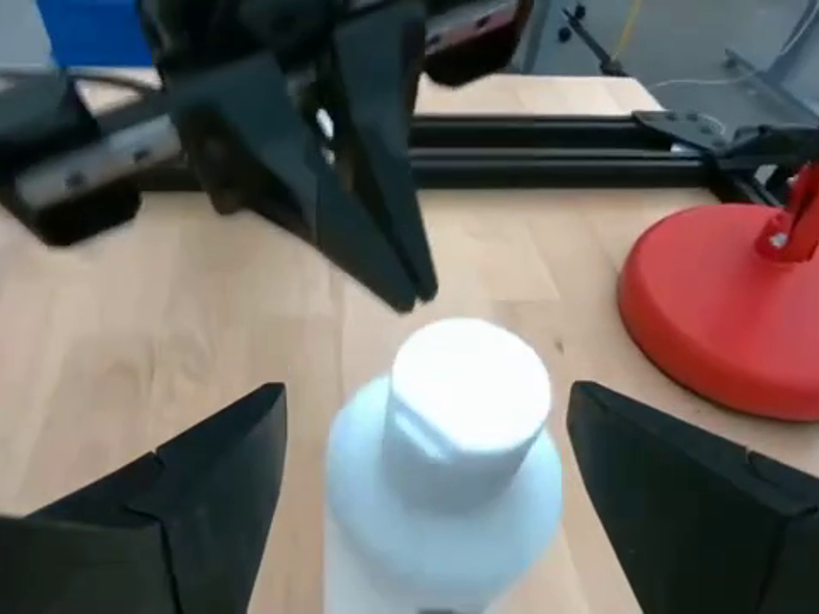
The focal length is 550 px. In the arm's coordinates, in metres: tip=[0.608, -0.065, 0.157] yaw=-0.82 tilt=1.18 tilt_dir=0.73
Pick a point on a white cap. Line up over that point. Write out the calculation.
White cap: at (468, 396)
Going straight down, the gripper lands at: (426, 402)
Offset right in the picture ≈ 0.004 m
Offset up in the picture ≈ -0.012 m
Picture right, in the arm's axes = (cos(yaw), sin(yaw)) = (cos(-0.82), sin(-0.82)) = (0.682, -0.731)
Picture up, in the arm's axes = (-sin(yaw), cos(yaw)) = (0.731, 0.682)
Move = offset right × picture right + offset up × picture up = 0.004 × (0.682, -0.731) + (-0.012) × (0.731, 0.682) = (-0.006, -0.011) m
New position = tip + move = (0.608, -0.065) + (-0.006, -0.011) = (0.602, -0.076) m
Length of the move = √((-0.006)² + (-0.011)²) = 0.013 m
Lined up to begin with (within 0.02 m)? 0.013 < 0.02, so yes
